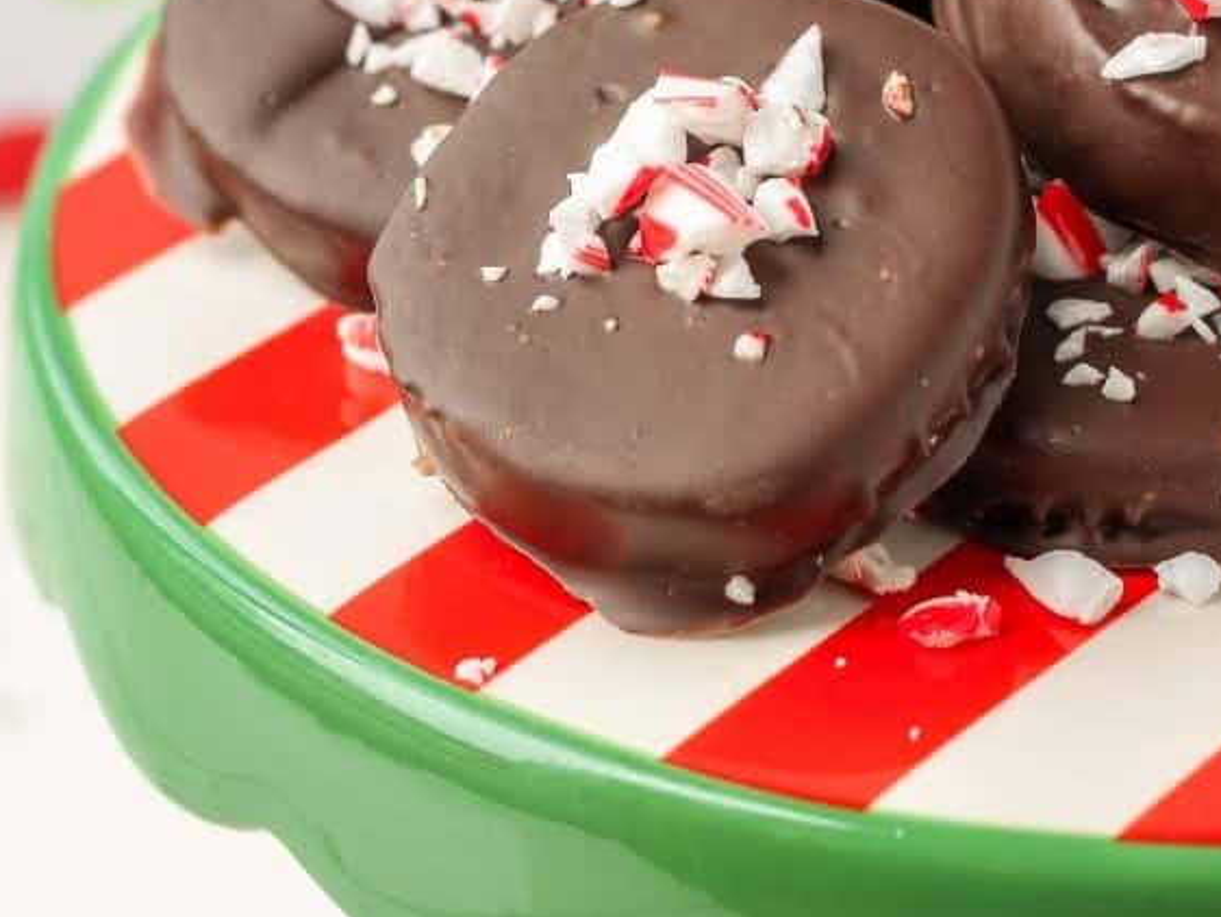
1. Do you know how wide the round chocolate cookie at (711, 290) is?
Around 5.0 centimetres
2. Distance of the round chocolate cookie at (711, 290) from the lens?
Around 33.1 centimetres
